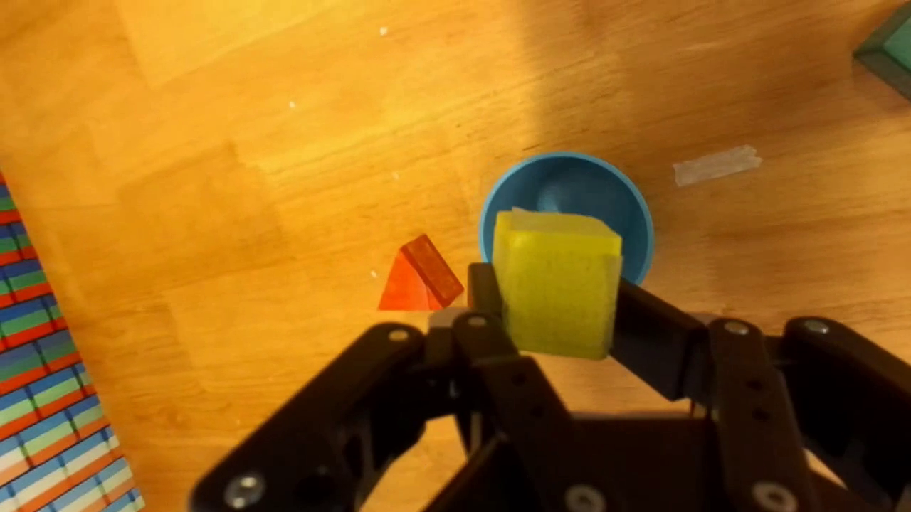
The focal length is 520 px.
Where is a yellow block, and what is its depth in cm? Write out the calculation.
Location: (558, 260)
Opposite edges: (497, 277), (617, 290)
Span in pixels = sqrt((617 - 497)^2 + (290 - 277)^2) = 121 px
True span: about 3.1 cm
Depth = focal length * true span / span in pixels = 520 * 3.1 / 121 = 13.3 cm
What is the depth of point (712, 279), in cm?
28.9
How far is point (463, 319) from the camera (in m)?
0.13
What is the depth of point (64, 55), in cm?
43.1
